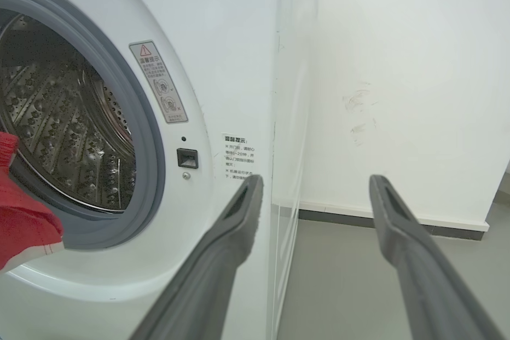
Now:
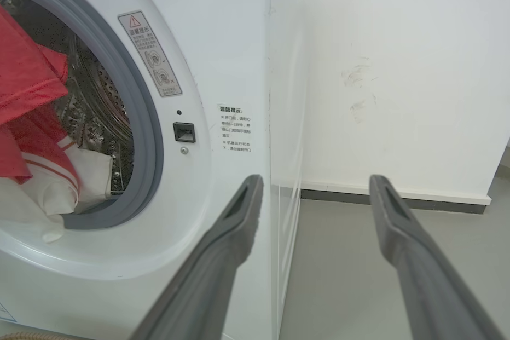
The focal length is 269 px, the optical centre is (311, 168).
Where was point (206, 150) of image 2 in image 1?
[208, 176]
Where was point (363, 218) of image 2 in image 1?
[362, 241]
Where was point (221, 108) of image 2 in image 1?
[226, 137]
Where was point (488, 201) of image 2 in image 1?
[486, 227]
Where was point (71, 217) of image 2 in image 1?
[68, 236]
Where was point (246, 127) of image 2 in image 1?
[250, 157]
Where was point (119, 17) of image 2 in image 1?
[130, 45]
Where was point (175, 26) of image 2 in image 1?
[186, 58]
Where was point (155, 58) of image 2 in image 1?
[163, 86]
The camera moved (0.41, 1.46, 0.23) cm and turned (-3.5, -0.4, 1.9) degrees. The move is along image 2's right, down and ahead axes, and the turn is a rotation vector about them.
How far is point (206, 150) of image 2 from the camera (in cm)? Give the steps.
Match in image 1: (208, 176)
Lens distortion: small
Corrected for the turn = (208, 176) rotated by (3.5, 0.4, -1.9) degrees = (210, 163)
Shift in y = 163 - 150 = 13 px
Pixels from centre = 163 - 168 = -5 px
Depth = (focal length * move down - pixels from centre * move ahead) / shift = (269 * 1.46 - (-5) * 0.23) / 13 = (392.74 - (-1.15)) / 13 = 393.89 / 13 = 30.3 cm
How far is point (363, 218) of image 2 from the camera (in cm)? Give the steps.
Match in image 1: (362, 241)
Lens distortion: small
Corrected for the turn = (362, 241) rotated by (3.5, 0.4, -1.9) degrees = (365, 222)
Shift in y = 222 - 218 = 4 px, too small to triangulate
Estimated depth ~ 95.1 cm
